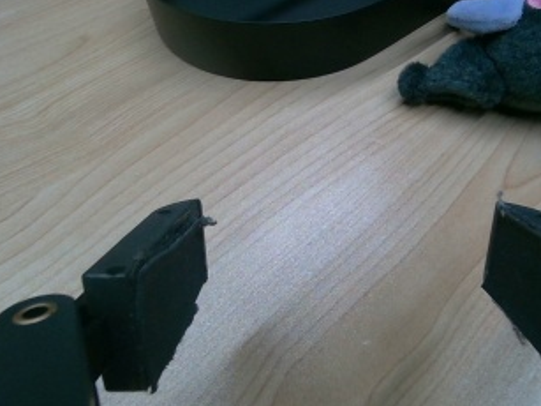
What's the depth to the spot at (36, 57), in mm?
Approximately 218 millimeters
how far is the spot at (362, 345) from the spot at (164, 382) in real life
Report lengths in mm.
Approximately 60 millimeters
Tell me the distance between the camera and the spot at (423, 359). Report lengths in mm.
Approximately 111 millimeters
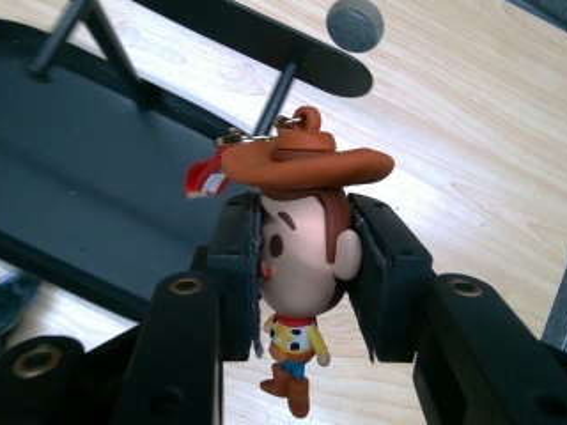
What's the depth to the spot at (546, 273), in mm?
Approximately 327 millimeters
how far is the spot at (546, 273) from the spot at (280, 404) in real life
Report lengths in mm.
Approximately 244 millimeters
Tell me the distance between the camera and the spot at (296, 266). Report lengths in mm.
Approximately 90 millimeters
